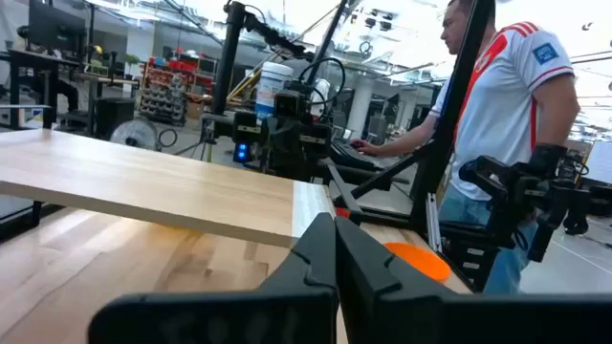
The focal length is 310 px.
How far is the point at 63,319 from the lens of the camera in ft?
0.960

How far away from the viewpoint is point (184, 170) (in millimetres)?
346

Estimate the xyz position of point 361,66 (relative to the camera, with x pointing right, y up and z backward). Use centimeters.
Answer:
(73.7, 149.8, -427.2)

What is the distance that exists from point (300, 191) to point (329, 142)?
0.266m

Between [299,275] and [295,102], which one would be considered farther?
[295,102]

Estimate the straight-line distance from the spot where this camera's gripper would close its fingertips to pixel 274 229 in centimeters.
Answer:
15.4

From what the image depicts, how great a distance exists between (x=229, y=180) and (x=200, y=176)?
3.2 cm

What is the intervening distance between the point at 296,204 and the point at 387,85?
400.1 cm

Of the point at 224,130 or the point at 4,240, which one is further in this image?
the point at 224,130

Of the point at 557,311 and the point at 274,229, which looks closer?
the point at 557,311

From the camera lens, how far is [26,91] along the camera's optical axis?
2.963 meters

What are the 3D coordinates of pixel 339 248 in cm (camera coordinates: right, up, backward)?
(0.9, -2.0, -8.4)

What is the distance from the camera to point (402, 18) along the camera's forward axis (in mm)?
4070

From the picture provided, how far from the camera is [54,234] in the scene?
418 millimetres

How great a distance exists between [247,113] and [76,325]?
1.371 ft

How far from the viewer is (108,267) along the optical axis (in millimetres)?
380

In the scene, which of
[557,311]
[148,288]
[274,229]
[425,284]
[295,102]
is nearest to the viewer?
[557,311]

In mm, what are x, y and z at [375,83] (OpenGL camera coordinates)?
(865, 1182, -4010)

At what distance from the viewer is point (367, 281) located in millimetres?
65

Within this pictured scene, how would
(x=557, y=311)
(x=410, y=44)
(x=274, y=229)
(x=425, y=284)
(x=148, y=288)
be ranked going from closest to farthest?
1. (x=557, y=311)
2. (x=425, y=284)
3. (x=274, y=229)
4. (x=148, y=288)
5. (x=410, y=44)

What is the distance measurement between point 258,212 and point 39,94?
12.874 ft

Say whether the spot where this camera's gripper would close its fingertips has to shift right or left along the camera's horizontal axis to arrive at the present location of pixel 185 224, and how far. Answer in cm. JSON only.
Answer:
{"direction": "left", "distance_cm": 11.0}

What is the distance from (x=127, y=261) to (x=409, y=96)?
405.8cm

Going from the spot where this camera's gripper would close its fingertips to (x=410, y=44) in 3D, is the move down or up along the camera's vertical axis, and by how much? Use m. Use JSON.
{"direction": "up", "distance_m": 1.782}

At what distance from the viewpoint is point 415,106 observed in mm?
3989

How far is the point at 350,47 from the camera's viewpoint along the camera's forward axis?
13.806 feet

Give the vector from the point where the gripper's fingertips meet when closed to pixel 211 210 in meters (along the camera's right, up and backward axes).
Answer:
(-0.094, -0.012, -0.159)
